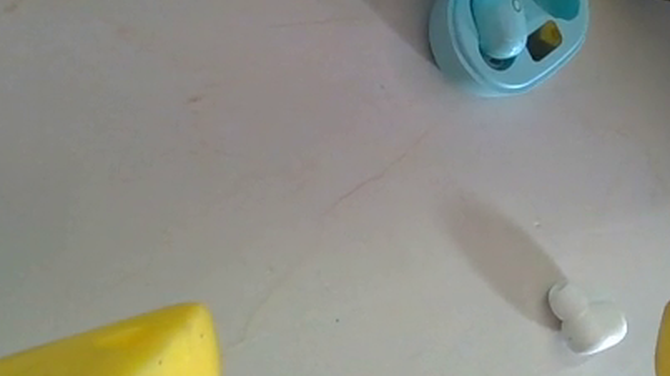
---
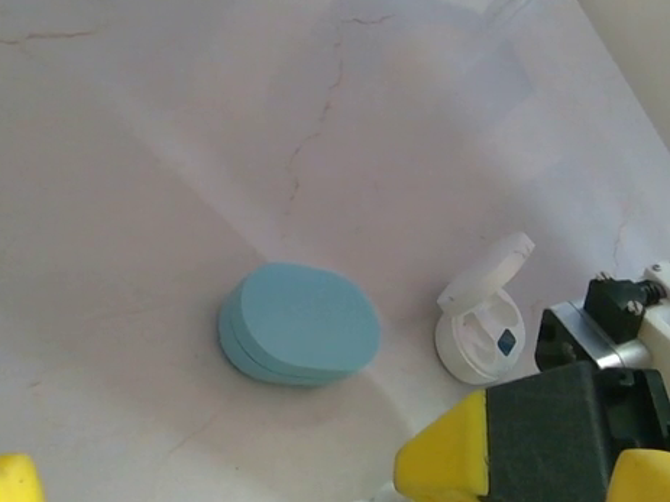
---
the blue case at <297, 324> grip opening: 6.1 cm
